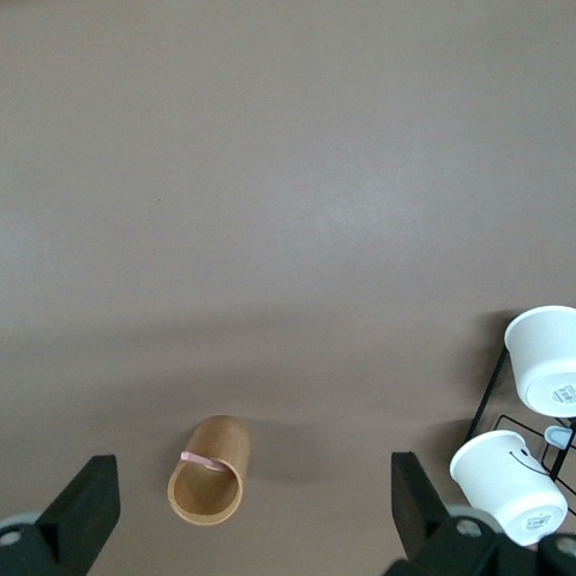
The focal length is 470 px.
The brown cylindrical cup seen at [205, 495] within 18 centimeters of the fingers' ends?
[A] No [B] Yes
A
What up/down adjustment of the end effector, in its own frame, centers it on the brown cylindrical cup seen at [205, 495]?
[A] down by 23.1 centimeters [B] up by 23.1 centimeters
A
